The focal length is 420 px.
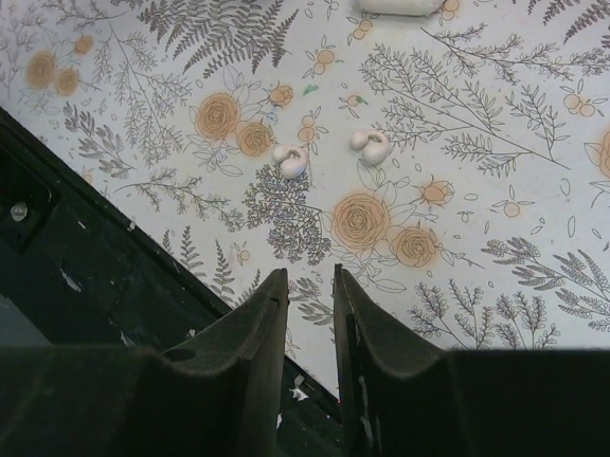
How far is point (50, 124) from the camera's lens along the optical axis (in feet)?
1.312

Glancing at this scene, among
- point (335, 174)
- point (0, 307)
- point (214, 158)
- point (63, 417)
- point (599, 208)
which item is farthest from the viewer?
point (0, 307)

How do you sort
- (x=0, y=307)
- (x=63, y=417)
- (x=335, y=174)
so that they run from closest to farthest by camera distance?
(x=63, y=417) < (x=335, y=174) < (x=0, y=307)

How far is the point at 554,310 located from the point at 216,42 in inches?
12.58

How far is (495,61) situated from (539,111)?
0.147ft

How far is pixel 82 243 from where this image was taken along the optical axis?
37.3 cm

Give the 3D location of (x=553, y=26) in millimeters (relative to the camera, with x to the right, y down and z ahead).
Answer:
(161, -130, 262)

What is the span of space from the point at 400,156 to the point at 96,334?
0.288m

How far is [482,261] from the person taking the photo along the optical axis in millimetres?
261

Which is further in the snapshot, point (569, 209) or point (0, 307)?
point (0, 307)

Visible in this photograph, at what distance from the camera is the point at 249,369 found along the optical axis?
7.3cm

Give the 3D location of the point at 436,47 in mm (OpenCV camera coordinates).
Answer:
(92, -126, 285)

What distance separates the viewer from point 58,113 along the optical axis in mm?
398

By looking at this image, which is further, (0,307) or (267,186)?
(0,307)

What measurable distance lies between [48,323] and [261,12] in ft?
1.073

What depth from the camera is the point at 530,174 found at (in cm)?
25.7

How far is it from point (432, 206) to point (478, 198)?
0.029 m

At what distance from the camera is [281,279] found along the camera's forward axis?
133 millimetres

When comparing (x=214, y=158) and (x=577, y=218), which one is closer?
(x=577, y=218)

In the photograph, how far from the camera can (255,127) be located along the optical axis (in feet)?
1.067

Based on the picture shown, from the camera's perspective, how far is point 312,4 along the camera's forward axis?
0.321 meters

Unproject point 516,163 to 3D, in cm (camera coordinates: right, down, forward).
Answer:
(13.4, -4.1, 26.0)

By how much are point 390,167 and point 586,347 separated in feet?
0.531
